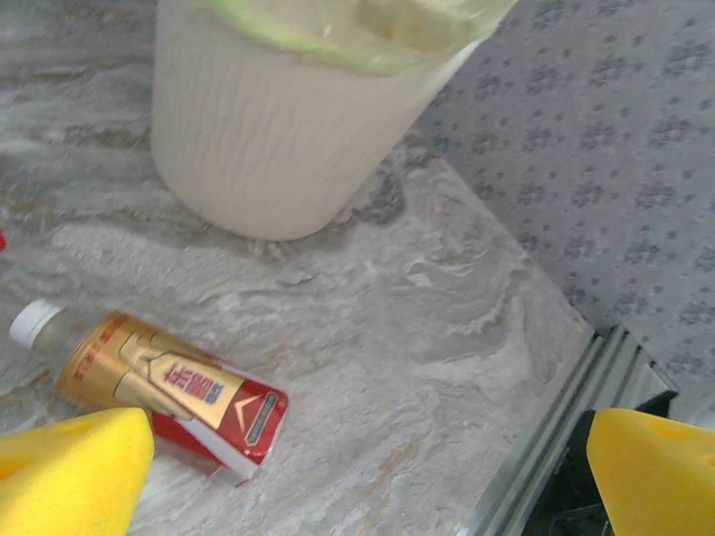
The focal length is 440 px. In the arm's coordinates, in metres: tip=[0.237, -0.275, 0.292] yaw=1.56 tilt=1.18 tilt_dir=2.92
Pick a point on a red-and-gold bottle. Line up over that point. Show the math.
Red-and-gold bottle: at (168, 386)
Going straight down, the gripper lands: below the picture
Gap right in the picture ≈ -0.037 m
Gap up in the picture ≈ 0.083 m
Picture right, in the arm's axes = (cos(yaw), sin(yaw)) = (cos(1.56), sin(1.56)) = (0.011, 1.000)
Picture up, in the arm's axes = (-sin(yaw), cos(yaw)) = (-1.000, 0.011)
Move = gap right × picture right + gap up × picture up = -0.037 × (0.011, 1.000) + 0.083 × (-1.000, 0.011) = (-0.083, -0.036) m
New position = tip + move = (0.237, -0.275) + (-0.083, -0.036) = (0.154, -0.311) m
Distance to move = √((-0.083)² + (-0.036)²) = 0.090 m
Lined up to begin with (within 0.02 m)? 0.090 ≥ 0.02, so no
